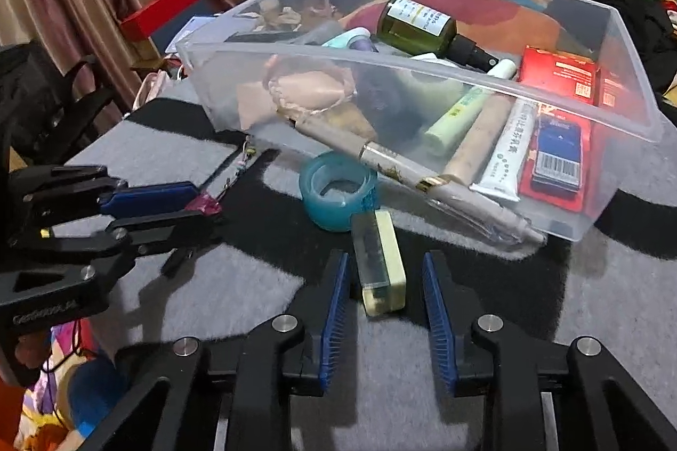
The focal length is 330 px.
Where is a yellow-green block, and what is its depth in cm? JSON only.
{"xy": [379, 269], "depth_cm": 11.6}
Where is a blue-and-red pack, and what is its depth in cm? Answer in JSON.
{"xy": [557, 157], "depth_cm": 10.9}
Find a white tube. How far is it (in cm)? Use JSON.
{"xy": [512, 152], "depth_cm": 11.8}
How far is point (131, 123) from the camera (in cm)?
25.4
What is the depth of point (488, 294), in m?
0.127
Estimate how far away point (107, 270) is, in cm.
9.4
